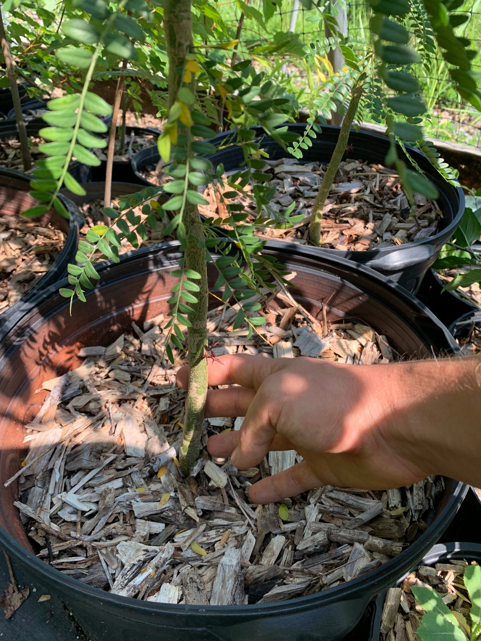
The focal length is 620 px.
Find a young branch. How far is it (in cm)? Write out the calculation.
Position in the image: (335, 161)
Edge pixels: (310, 241), (363, 73)
Size in the image = sqrt((363 - 310)^2 + (241 - 73)^2) = 176 px
Actual size: about 22.5 cm
Distance = focal length * actual size / size in the image = 620 * 22.5 / 176 = 79.3 cm
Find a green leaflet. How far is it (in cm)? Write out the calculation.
Position in the image: (81, 31)
Edge pixels: (63, 24), (99, 38)
Size in the image = sqrt((99 - 63)^2 + (38 - 24)^2) = 39 px
Actual size: about 2.3 cm
Distance = focal length * actual size / size in the image = 620 * 2.3 / 39 = 36.6 cm
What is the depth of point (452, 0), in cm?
36.7
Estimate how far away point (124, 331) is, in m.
0.786
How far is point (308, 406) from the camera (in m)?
0.555
